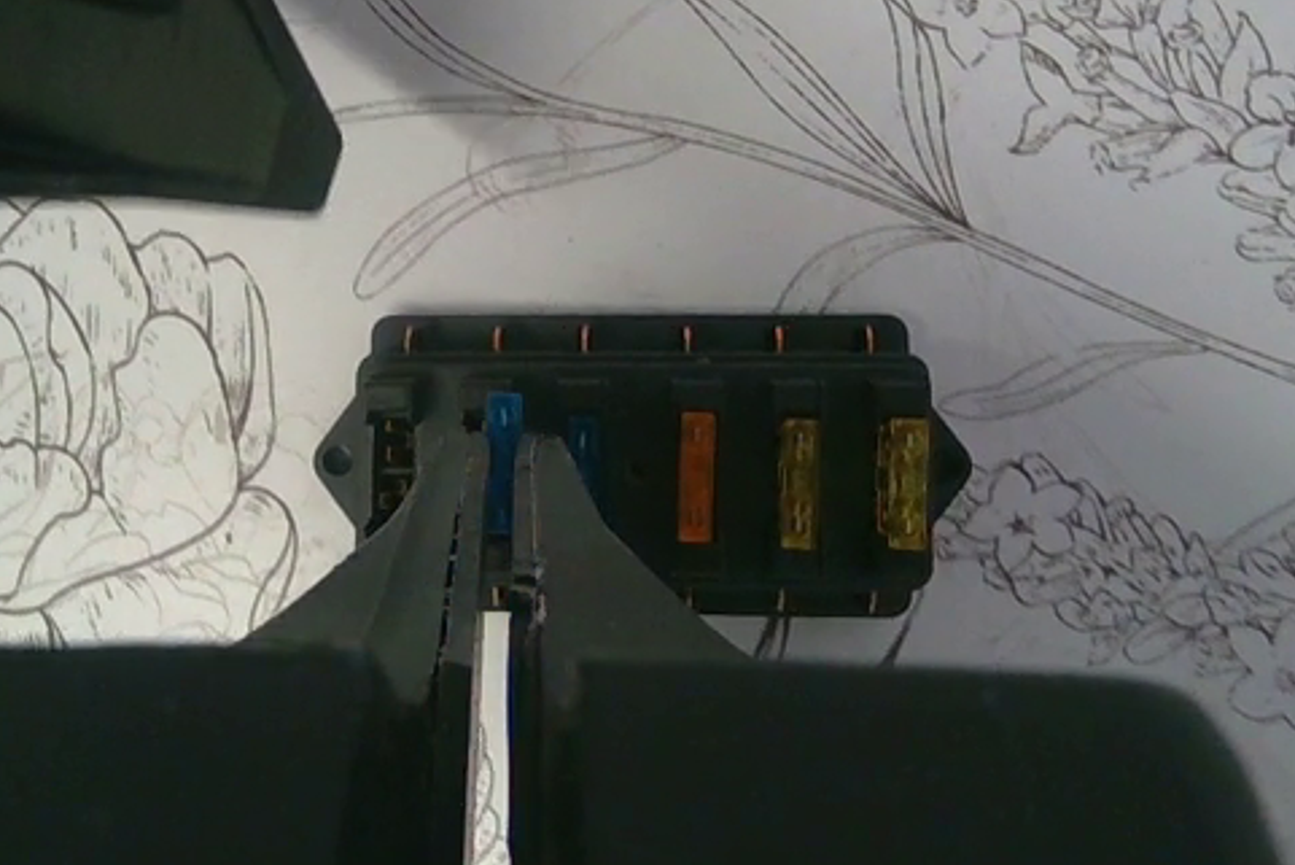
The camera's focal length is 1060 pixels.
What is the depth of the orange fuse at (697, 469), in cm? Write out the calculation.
True span: about 2.0 cm
Edge pixels: (697, 410), (697, 542)
Span in pixels = 542 - 410 = 132 px
Distance = focal length * true span / span in pixels = 1060 * 2.0 / 132 = 16.1 cm
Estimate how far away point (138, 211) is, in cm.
20.3
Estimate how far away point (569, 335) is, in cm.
18.9
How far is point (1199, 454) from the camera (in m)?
0.19
